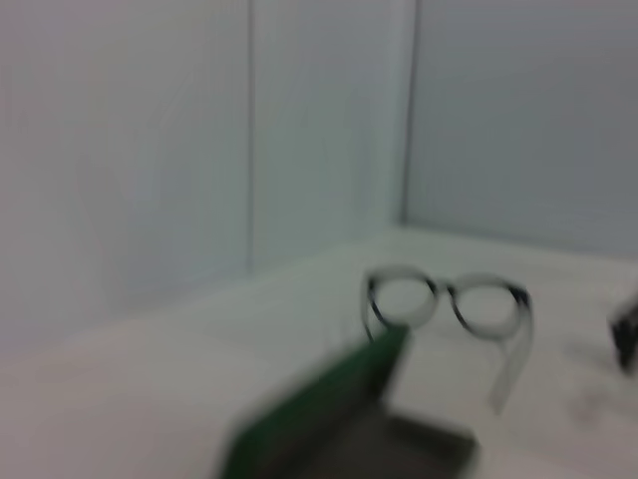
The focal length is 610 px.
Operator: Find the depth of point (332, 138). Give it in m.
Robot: 0.78 metres
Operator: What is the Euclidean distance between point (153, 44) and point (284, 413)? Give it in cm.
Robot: 38 centimetres
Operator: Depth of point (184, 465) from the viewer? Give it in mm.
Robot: 350 millimetres
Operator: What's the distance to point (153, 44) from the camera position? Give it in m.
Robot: 0.53 metres
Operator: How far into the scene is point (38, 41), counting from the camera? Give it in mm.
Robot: 444 millimetres
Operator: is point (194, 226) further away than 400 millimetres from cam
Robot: Yes
